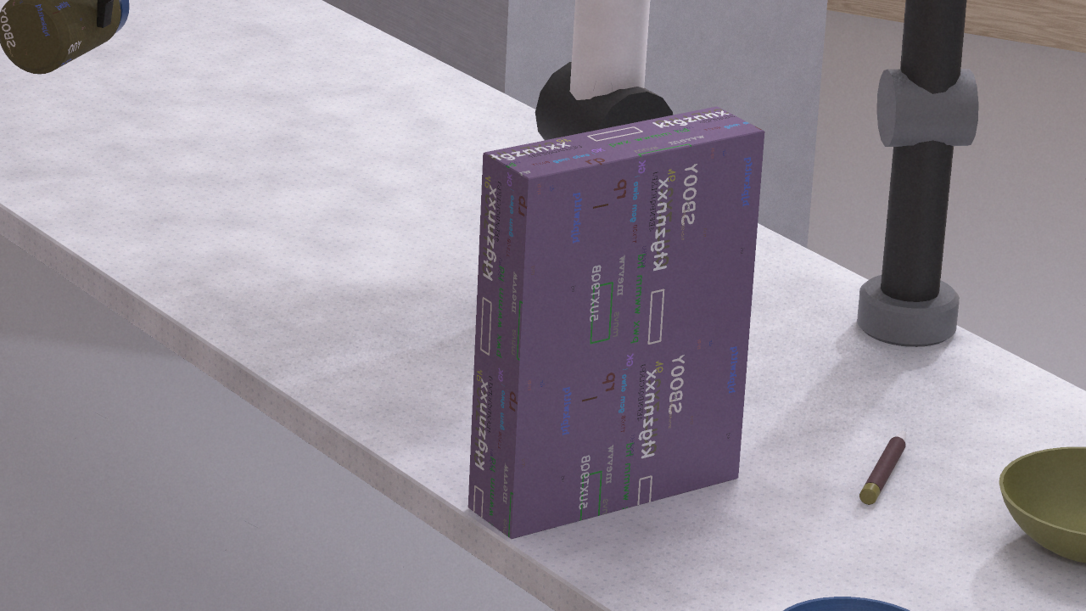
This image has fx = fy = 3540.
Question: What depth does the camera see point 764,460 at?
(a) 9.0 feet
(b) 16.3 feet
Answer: (a)

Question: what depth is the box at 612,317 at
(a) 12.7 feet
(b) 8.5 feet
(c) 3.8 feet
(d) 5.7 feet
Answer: (b)

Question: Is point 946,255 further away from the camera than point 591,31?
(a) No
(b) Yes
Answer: (b)

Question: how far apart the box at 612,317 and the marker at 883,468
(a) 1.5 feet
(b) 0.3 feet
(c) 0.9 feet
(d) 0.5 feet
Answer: (c)

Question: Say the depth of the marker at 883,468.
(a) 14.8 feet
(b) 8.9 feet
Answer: (b)

